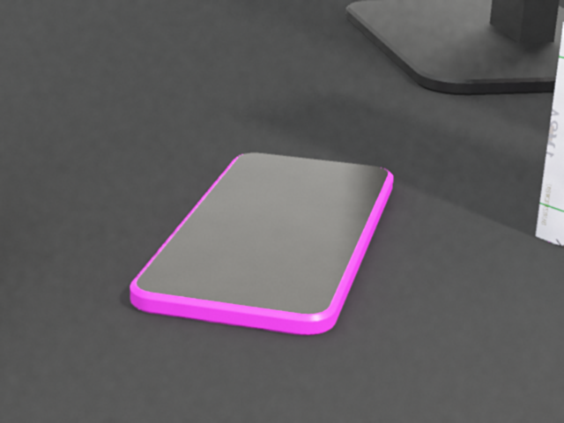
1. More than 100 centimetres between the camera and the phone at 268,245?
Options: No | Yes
No
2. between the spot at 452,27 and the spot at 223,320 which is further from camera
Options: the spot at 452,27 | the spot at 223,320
the spot at 452,27
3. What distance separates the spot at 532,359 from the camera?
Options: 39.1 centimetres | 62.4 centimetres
39.1 centimetres
